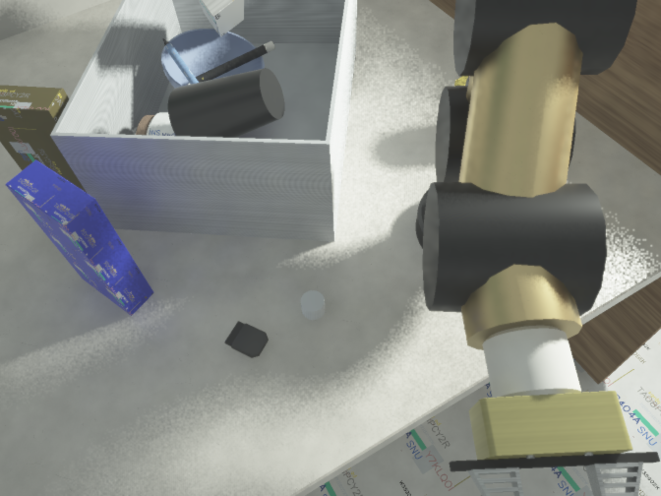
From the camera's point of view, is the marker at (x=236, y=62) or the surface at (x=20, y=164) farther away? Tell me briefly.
the marker at (x=236, y=62)
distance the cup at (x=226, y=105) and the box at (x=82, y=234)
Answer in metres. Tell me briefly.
It's about 0.201 metres.
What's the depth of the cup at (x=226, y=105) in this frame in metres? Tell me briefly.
Looks like 0.569 metres.
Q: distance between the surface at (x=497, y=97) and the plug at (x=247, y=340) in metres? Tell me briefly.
About 0.356 metres, straight-line.
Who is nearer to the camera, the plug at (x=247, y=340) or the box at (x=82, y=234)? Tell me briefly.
The box, by the look of it.
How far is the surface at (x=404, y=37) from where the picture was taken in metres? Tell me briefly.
About 0.894 metres.
